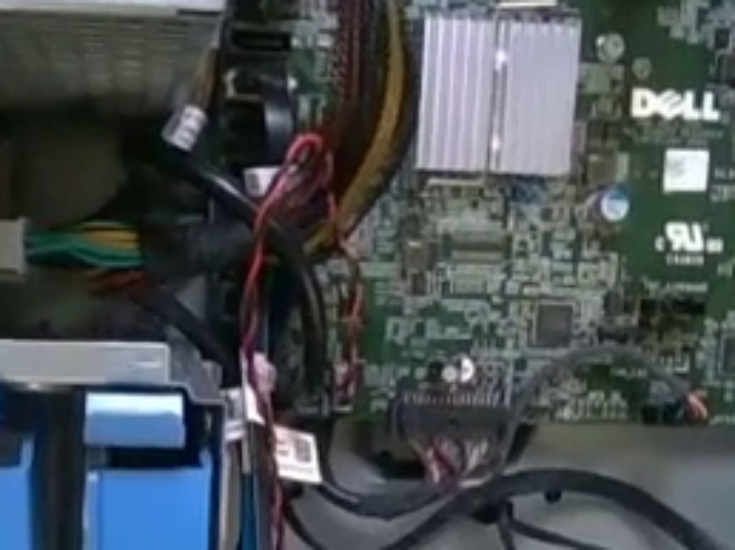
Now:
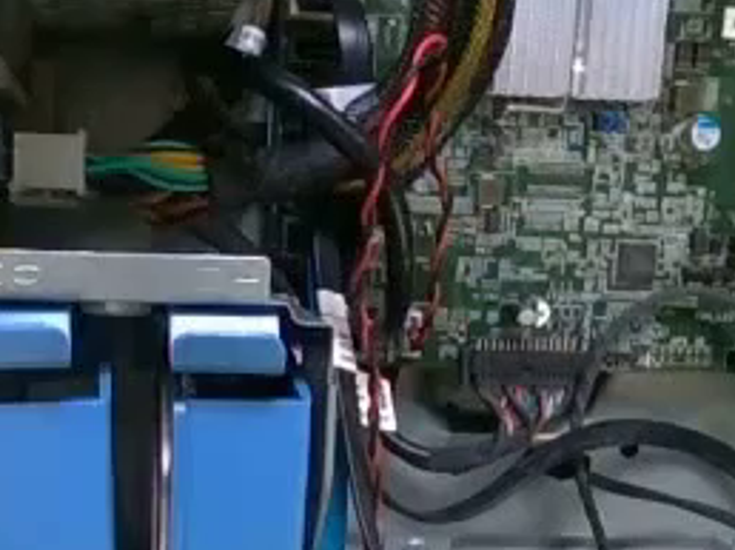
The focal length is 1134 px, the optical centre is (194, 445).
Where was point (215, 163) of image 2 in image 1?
[148, 240]
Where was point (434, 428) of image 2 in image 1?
[369, 475]
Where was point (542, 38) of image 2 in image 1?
[461, 118]
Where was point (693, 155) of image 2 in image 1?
[605, 224]
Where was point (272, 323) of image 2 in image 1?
[174, 401]
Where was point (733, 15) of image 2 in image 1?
[640, 96]
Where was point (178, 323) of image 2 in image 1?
[92, 401]
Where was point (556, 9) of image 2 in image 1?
[473, 92]
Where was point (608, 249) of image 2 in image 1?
[527, 310]
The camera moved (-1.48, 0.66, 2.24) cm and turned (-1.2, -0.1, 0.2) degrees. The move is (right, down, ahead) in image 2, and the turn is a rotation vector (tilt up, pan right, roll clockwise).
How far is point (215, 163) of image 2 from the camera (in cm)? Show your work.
Same point in image 1: (148, 240)
Lens distortion: small
With the camera's turn undone = (148, 240) rotated by (1.2, 0.1, -0.2) degrees = (149, 216)
Shift in x = 149 − 215 = -66 px
Pixels from centre = 149 − 194 = -45 px
Depth = (focal length × move right − pixels from centre × move ahead) / shift = (1134 × (-1.48) − (-45) × 2.24) / (-66) = (-1678.32 − (-100.8)) / (-66) = -1577.52 / (-66) = 23.9 cm
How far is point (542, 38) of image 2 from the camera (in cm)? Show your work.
Same point in image 1: (461, 118)
Lens distortion: small
With the camera's turn undone = (461, 118) rotated by (1.2, 0.1, -0.2) degrees = (464, 91)
Shift in x = 464 − 542 = -78 px
Pixels from centre = 464 − 194 = 270 px
Depth = (focal length × move right − pixels from centre × move ahead) / shift = (1134 × (-1.48) − 270 × 2.24) / (-78) = (-1678.32 − 604.8) / (-78) = -2283.12 / (-78) = 29.3 cm
